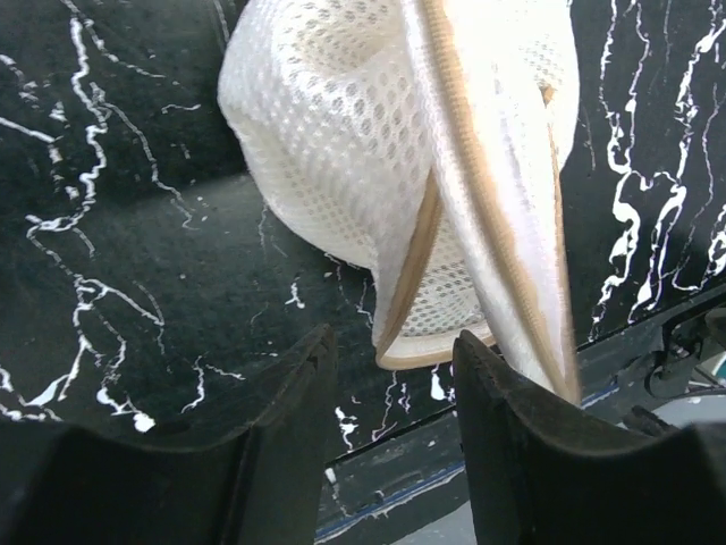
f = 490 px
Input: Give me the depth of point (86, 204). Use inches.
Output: The depth is 7.8 inches.
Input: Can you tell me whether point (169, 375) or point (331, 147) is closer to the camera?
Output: Going with point (331, 147).
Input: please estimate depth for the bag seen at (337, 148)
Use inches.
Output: Looks like 6.5 inches.
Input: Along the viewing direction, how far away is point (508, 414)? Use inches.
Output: 3.1 inches from the camera.
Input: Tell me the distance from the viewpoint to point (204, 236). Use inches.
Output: 8.7 inches from the camera.
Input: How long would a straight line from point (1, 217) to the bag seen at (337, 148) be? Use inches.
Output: Around 5.1 inches, point to point.
